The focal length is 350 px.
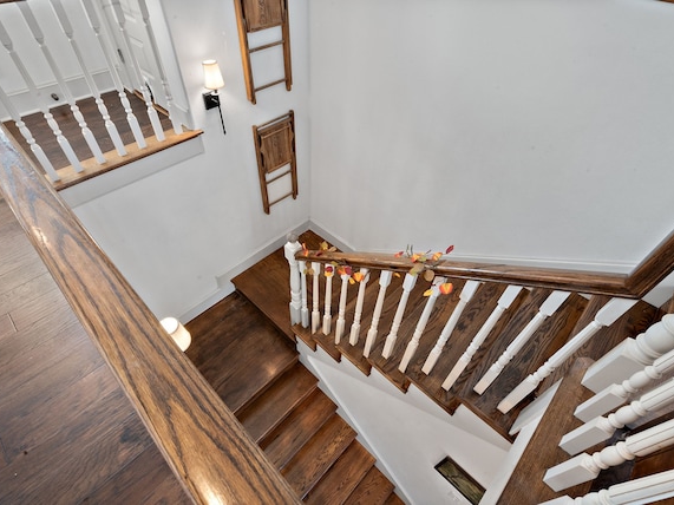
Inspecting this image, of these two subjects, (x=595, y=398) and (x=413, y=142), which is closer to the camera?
(x=595, y=398)

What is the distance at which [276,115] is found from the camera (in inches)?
126

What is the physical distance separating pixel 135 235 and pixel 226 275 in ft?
3.67

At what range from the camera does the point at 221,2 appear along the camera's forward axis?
2.37m

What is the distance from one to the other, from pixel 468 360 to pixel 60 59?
3573 millimetres

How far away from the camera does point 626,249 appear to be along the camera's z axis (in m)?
2.06

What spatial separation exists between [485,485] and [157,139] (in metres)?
3.08

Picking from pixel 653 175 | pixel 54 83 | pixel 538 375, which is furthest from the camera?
pixel 54 83

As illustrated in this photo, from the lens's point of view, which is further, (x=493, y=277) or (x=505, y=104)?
(x=505, y=104)

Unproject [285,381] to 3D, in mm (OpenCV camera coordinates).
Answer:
(-482, 1186, 3232)

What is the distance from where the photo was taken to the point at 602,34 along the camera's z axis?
67.6 inches

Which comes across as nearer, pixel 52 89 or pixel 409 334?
pixel 409 334

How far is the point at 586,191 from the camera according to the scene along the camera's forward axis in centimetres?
206

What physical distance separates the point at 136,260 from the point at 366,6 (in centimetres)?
256

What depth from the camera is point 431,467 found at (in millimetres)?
2438

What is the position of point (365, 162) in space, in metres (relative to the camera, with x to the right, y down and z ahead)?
(0.25, -0.83, 3.26)

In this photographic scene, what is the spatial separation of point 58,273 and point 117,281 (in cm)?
13

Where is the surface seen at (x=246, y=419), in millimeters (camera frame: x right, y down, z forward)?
(-783, 1431, 3004)

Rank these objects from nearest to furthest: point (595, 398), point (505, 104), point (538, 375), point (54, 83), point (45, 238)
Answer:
point (45, 238) < point (595, 398) < point (538, 375) < point (505, 104) < point (54, 83)

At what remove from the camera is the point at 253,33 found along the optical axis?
262 centimetres

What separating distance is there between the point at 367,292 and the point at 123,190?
6.47 ft

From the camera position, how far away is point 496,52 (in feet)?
6.80

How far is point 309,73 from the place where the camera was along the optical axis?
10.7ft
